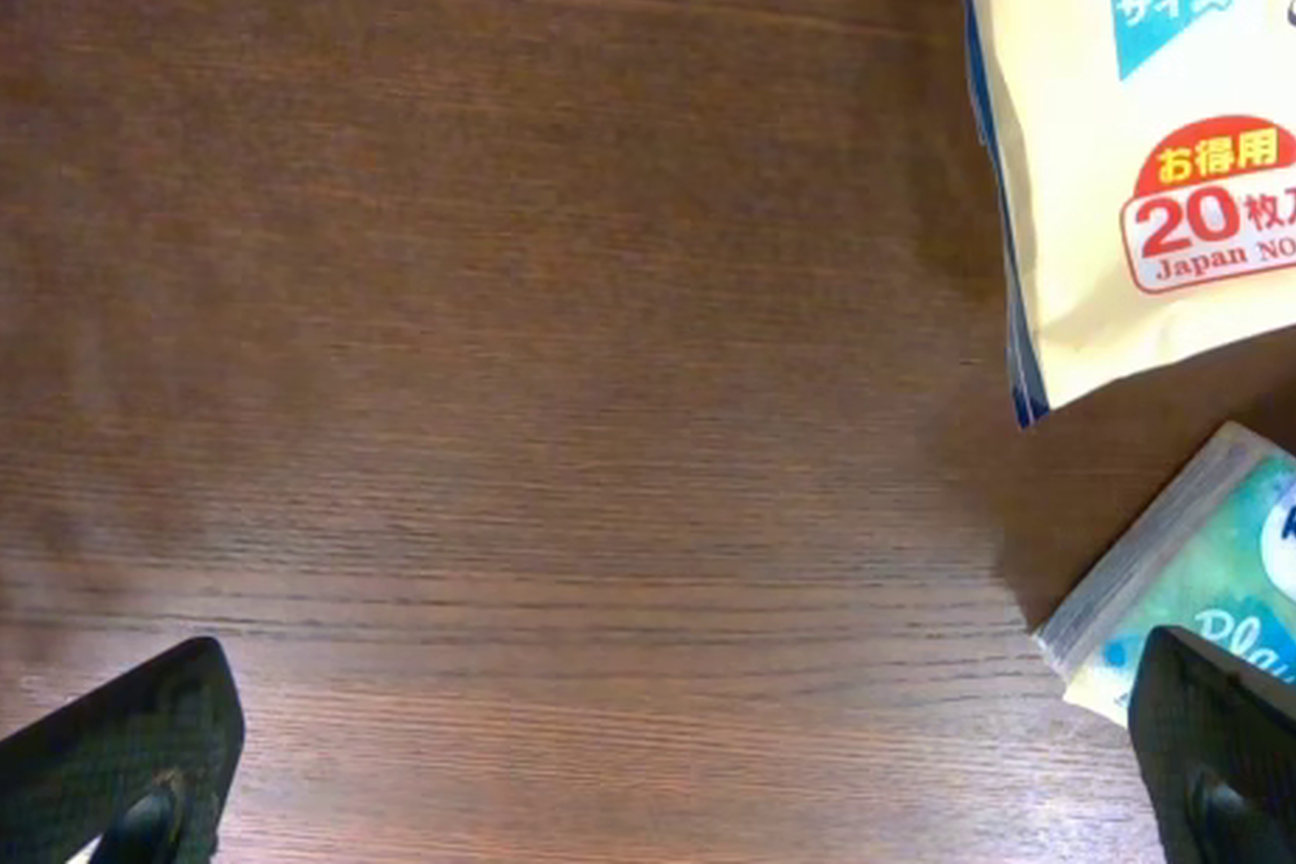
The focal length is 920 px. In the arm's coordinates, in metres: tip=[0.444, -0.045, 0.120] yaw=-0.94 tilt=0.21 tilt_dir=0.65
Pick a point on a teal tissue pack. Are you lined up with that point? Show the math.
Teal tissue pack: pixel (1255, 559)
Spot straight below the gripper: (692, 373)
Offset right in the image ≈ 0.126 m
Offset up in the image ≈ -0.035 m
Image right, in the arm's axes = (cos(yaw), sin(yaw)) = (cos(-0.94), sin(-0.94)) = (0.590, -0.808)
Image up, in the arm's axes = (-sin(yaw), cos(yaw)) = (0.808, 0.590)
Move = offset right * image right + offset up * image up = 0.126 * (0.590, -0.808) + (-0.035) * (0.808, 0.590) = (0.046, -0.122) m
New position = tip + move = (0.444, -0.045) + (0.046, -0.122) = (0.490, -0.167) m
Length of the move = sqrt(0.046^2 + (-0.122)^2) = 0.130 m
Lined up (within 0.02 m)? 0.130 >= 0.02, so no
